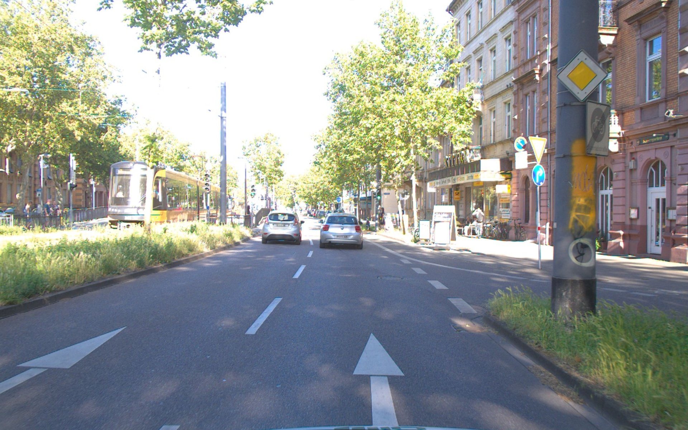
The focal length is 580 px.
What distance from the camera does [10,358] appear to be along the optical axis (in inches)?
226

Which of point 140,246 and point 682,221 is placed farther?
point 682,221

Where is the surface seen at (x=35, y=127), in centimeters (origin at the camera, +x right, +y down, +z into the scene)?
(-2820, -717, 5188)

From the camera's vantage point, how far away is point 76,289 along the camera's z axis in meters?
9.52

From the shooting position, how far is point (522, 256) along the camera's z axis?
21716 mm

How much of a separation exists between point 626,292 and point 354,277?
19.1 ft

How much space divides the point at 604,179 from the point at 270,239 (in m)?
14.0

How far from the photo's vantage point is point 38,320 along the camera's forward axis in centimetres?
755

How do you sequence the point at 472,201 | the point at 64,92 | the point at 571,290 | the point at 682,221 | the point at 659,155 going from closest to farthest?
the point at 571,290 → the point at 682,221 → the point at 659,155 → the point at 472,201 → the point at 64,92

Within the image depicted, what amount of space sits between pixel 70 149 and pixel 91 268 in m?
51.1

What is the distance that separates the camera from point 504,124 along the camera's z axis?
33.9 m

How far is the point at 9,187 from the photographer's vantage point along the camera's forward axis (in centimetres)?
7591

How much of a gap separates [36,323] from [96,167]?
7638 centimetres

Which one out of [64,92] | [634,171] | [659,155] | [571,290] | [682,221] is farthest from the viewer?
[64,92]

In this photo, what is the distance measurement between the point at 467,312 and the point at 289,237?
16165 mm

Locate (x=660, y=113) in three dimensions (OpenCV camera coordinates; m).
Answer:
(10.55, -3.18, 19.66)

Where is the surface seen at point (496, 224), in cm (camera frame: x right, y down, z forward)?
(830, 70, 3274)

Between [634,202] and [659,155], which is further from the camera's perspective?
[634,202]

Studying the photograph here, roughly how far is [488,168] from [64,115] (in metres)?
47.2

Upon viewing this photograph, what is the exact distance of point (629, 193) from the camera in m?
21.5

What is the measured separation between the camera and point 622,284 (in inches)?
530

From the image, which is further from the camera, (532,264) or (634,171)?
(634,171)

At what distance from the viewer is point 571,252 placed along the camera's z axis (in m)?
22.8
